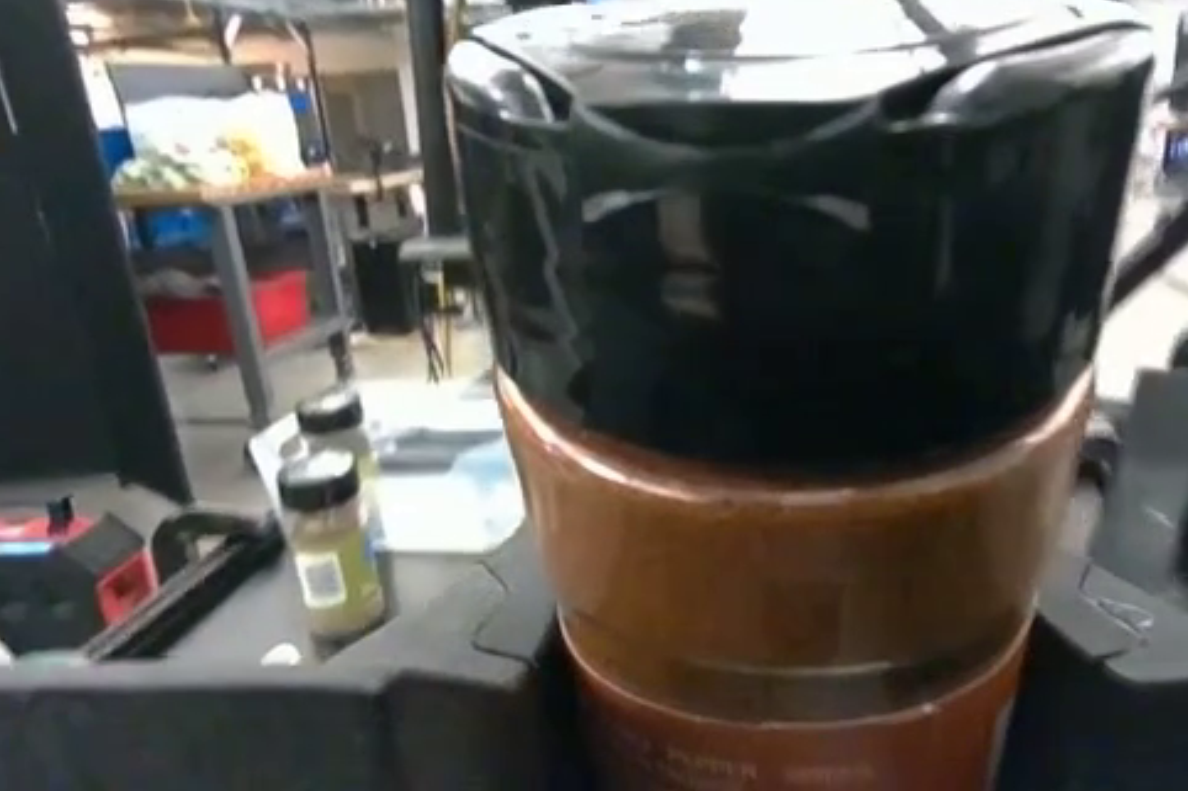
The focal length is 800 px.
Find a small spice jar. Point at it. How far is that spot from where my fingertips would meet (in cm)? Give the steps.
Where the fingertips would meet: pixel (761, 496), depth ≈ 11.0 cm
Small spice jar: pixel (321, 501), depth ≈ 46.0 cm
Ahead = object depth - fingertip depth = 46.0 - 11.0 = 35.0 cm
Right of the fingertips ≈ -22.2 cm
Down from the fingertips ≈ 6.4 cm
Total distance = √(ahead² + right² + down²) = √(35.0² + (-22.2)² + 6.4²) = 41.9 cm
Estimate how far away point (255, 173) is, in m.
2.837
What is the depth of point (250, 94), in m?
2.966
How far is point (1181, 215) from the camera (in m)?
0.572
